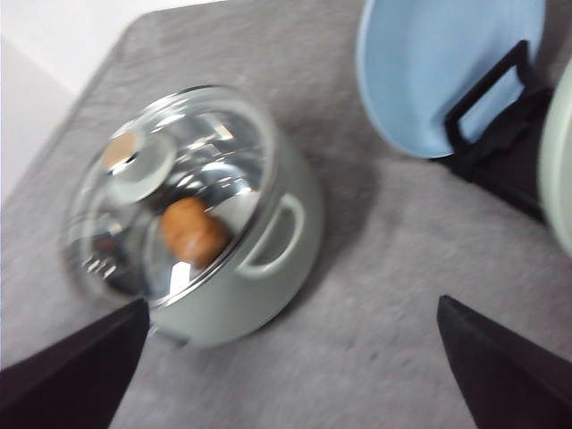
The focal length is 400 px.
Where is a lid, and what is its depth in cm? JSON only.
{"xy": [201, 143], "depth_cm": 45.2}
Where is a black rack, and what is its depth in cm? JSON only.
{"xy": [501, 161], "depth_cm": 39.1}
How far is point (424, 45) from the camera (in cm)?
37.2
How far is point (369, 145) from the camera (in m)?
0.477
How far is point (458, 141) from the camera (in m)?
0.383
